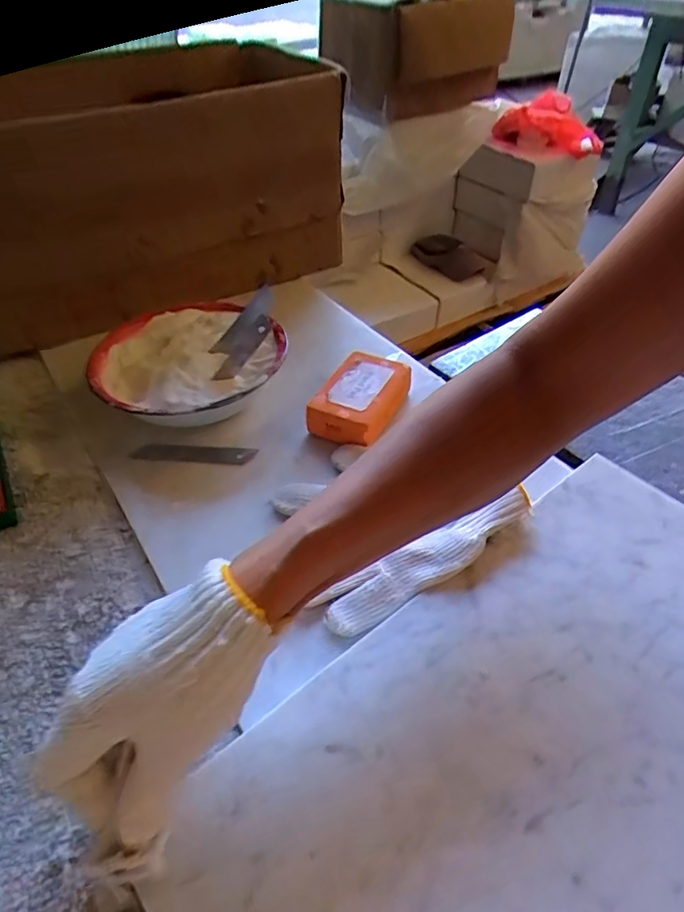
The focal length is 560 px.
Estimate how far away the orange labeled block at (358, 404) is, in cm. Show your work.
Edges: (396, 361), (327, 441)
Actual span ≈ 9.0 cm
Span in pixels = √((396 - 327)² + (441 - 361)²) = 106 px
Depth = focal length × actual span / span in pixels = 560 × 9.0 / 106 = 47.5 cm
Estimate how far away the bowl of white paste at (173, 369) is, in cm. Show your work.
Edges: (86, 373), (285, 358)
Actual span ≈ 17.5 cm
Span in pixels = √((285 - 86)² + (373 - 358)²) = 200 px
Depth = focal length × actual span / span in pixels = 560 × 17.5 / 200 = 49.0 cm
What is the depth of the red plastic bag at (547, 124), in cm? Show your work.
Edges: (492, 127), (603, 146)
Actual span ≈ 29.4 cm
Span in pixels = √((603 - 492)² + (146 - 127)²) = 113 px
Depth = focal length × actual span / span in pixels = 560 × 29.4 / 113 = 145.7 cm
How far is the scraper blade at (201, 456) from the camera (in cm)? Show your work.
Edges: (132, 451), (254, 457)
Actual span ≈ 10.0 cm
Span in pixels = √((254 - 132)² + (457 - 451)²) = 122 px
Depth = focal length × actual span / span in pixels = 560 × 10.0 / 122 = 45.9 cm
